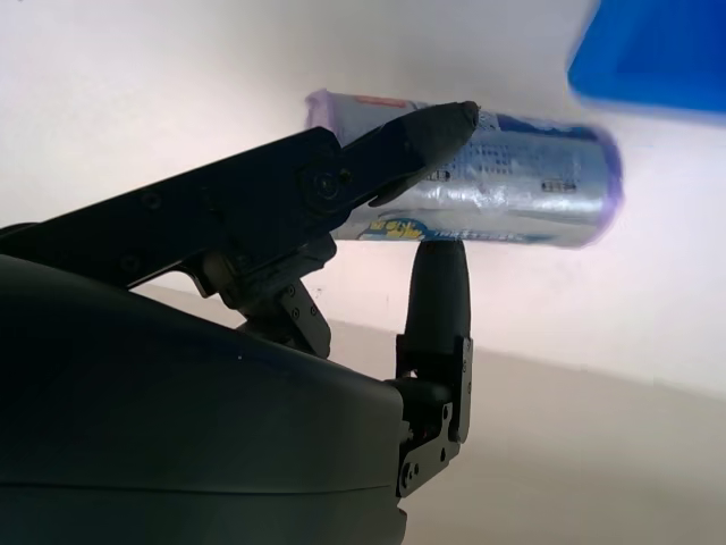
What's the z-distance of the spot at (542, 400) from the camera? 559 mm
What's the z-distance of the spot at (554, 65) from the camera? 182 mm
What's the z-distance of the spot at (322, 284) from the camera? 435 mm
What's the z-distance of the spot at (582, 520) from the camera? 586 mm
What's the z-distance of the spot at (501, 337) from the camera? 487 mm
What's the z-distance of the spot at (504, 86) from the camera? 197 mm
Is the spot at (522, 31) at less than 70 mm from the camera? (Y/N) N
